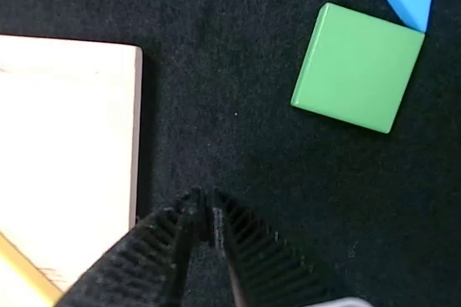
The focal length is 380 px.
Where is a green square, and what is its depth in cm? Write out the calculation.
Position in the image: (361, 57)
Opposite edges: (341, 120), (374, 17)
Apparent size = √((374 − 341)² + (120 − 17)²) = 108 px
Real size ≈ 3.5 cm
Distance = focal length × real size ÷ apparent size = 380 × 3.5 ÷ 108 = 12.3 cm
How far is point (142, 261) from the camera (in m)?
0.095
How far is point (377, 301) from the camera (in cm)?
15.2
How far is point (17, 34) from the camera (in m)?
0.136
